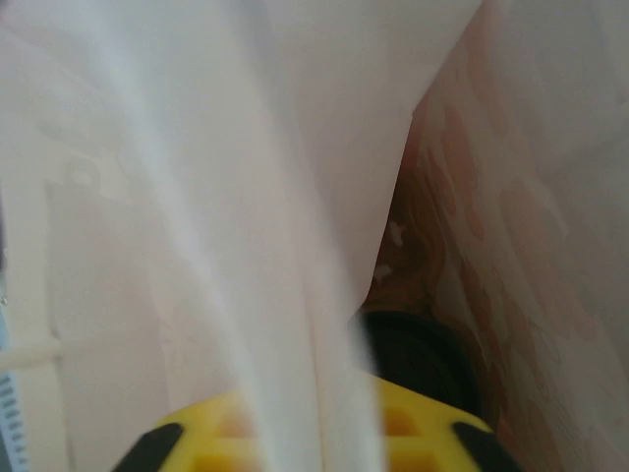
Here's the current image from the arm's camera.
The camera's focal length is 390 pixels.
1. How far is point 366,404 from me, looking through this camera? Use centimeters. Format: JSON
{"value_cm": 7.2}
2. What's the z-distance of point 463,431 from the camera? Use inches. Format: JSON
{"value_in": 2.4}
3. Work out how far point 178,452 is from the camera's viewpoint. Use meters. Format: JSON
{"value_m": 0.056}
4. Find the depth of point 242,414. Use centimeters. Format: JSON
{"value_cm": 7.1}
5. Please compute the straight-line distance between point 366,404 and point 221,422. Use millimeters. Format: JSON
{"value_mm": 26}
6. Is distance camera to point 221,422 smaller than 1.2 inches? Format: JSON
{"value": false}
